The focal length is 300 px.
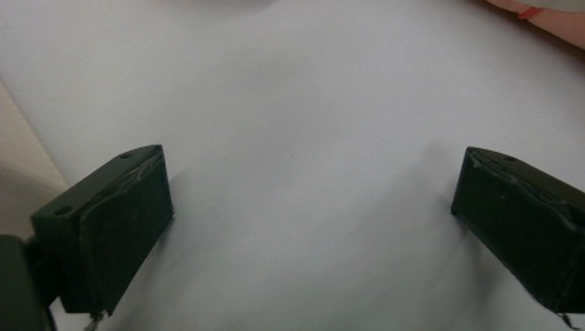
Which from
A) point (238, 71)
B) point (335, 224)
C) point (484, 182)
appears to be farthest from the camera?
point (238, 71)

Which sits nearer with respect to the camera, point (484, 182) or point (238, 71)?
point (484, 182)

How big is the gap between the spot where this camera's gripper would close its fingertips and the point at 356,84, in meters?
0.04

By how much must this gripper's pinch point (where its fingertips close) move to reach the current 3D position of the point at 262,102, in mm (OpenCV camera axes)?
(-21, -26, 3)

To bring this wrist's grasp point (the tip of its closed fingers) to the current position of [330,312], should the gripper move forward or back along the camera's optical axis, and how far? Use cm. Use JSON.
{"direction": "back", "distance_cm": 2.5}

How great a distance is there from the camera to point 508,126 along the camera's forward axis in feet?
0.37

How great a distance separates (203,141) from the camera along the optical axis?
0.351 ft

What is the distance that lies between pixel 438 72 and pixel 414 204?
0.06 m

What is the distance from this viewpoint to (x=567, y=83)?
0.12 meters

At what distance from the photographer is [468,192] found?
0.261 ft

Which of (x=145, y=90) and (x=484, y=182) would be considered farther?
(x=145, y=90)

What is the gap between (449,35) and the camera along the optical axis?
5.15 inches

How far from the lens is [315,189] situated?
0.331 ft

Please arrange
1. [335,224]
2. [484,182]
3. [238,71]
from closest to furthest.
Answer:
1. [484,182]
2. [335,224]
3. [238,71]

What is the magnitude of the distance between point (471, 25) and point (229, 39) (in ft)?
0.35

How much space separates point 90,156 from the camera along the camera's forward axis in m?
0.10

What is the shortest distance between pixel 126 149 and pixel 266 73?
59mm

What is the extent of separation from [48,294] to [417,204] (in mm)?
98

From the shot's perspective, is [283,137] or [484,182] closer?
[484,182]

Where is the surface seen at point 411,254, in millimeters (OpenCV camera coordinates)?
(37, 28, 93)

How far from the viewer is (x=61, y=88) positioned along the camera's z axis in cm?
11.5

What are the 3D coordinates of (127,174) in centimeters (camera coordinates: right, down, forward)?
(-3.9, 0.2, 7.0)

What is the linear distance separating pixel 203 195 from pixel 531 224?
0.09 m

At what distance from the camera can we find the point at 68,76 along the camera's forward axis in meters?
0.12

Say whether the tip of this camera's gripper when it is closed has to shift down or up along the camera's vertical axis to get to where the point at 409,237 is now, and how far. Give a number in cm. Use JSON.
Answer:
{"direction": "down", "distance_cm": 2.1}

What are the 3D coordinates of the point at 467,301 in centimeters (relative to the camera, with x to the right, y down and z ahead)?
(5.2, 4.0, 8.8)

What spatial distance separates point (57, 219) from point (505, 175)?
92 mm
